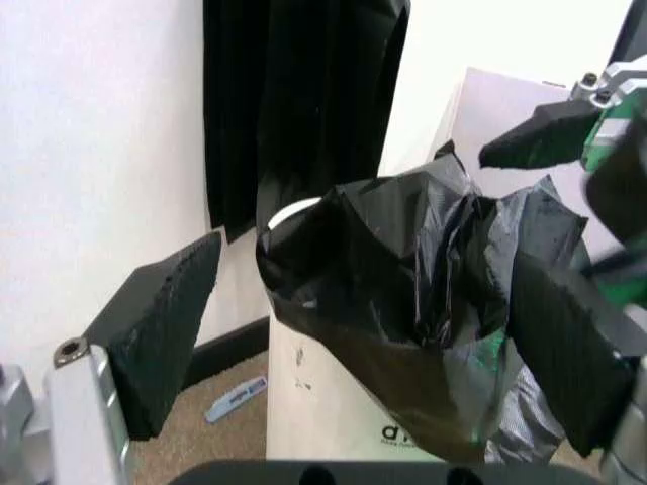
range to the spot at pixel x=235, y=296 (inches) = 21.2
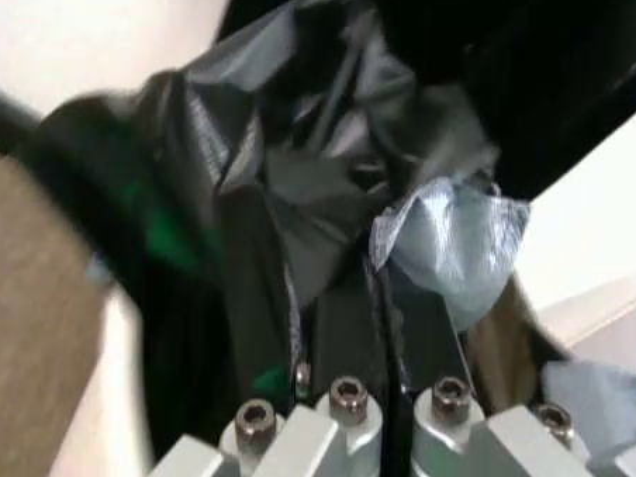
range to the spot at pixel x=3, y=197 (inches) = 17.5
